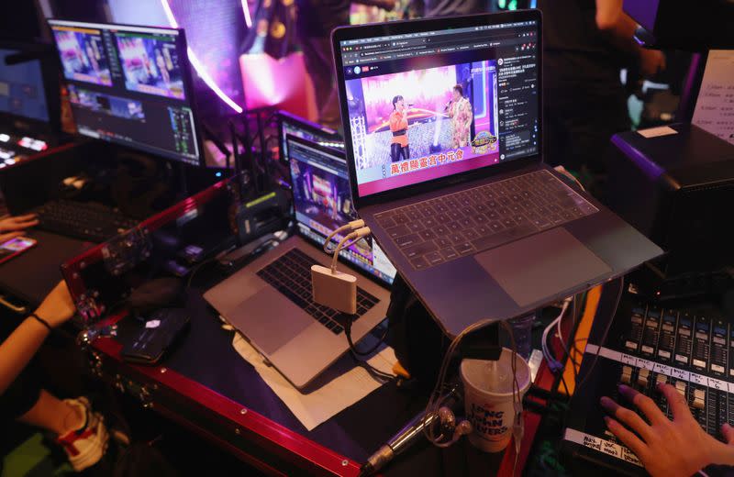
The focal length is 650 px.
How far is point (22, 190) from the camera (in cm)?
137.1
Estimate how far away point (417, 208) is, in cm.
84.7
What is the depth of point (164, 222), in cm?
112.4
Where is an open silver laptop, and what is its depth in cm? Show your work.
Location: (288, 276)
Edge pixels: (284, 375), (332, 149)
Size in the image = sqrt((332 - 284)^2 + (375 - 149)^2) = 231 px
Physical size ≈ 35.8 cm
Distance = focal length * physical size / size in the image = 650 * 35.8 / 231 = 100.7 cm
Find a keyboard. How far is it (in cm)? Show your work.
Location: (481, 217)
Edge pixels: (391, 238), (580, 195)
Size in the image = sqrt((580 - 391)^2 + (238 - 195)^2) = 194 px
Physical size ≈ 25.2 cm
Distance = focal length * physical size / size in the image = 650 * 25.2 / 194 = 84.4 cm
